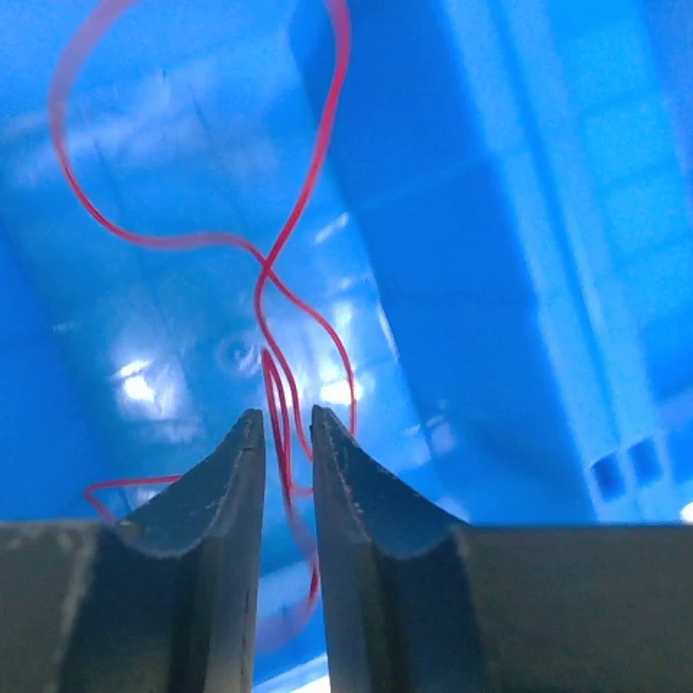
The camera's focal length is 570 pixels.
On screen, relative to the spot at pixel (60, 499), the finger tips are higher.
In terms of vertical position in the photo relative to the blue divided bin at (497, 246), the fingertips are further down.
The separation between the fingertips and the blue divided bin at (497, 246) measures 69 mm.
